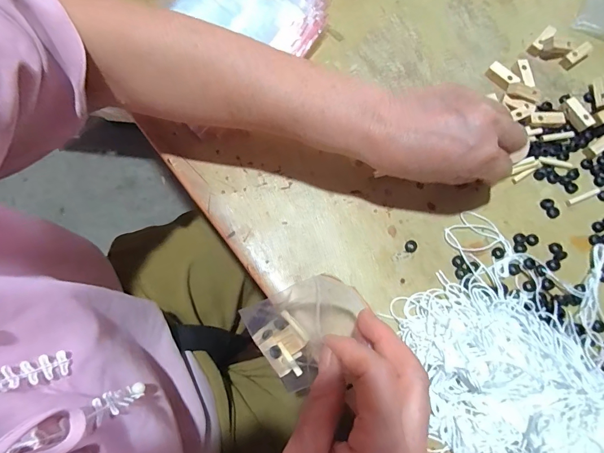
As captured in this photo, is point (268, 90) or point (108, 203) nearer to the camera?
point (268, 90)

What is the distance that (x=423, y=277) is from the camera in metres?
0.305

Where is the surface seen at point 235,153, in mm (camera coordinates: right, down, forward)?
(-62, -67, 334)

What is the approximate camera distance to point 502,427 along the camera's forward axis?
0.261 m

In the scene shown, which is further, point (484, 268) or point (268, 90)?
point (484, 268)

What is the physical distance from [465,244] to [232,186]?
210 millimetres

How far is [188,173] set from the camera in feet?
1.077

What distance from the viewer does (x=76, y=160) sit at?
1.119 metres

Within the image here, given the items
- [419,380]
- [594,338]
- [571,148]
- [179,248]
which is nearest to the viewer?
[419,380]

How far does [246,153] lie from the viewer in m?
0.334

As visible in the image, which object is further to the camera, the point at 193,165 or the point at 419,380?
the point at 193,165

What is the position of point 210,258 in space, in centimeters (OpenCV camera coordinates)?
(-11.0, 3.8, 43.6)

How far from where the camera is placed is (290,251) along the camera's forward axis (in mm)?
310

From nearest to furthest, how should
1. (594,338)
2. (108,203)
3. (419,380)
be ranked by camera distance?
(419,380) < (594,338) < (108,203)

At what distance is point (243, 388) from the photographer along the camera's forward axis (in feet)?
1.500

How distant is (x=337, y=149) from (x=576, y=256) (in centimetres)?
22.6

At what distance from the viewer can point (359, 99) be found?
24.9 centimetres

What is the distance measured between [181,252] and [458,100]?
33.6cm

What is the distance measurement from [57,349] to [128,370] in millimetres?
64

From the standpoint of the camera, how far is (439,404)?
268 millimetres

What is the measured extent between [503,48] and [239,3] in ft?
0.880

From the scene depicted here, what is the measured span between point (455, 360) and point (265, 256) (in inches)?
6.57

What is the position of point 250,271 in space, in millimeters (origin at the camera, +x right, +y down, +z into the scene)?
(-43, 38, 304)
